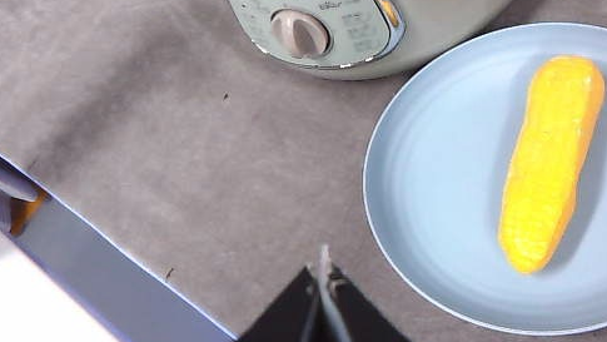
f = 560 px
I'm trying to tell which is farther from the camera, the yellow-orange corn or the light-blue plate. the light-blue plate
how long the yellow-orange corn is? 131 millimetres
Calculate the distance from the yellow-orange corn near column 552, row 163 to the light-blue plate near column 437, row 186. 77 millimetres
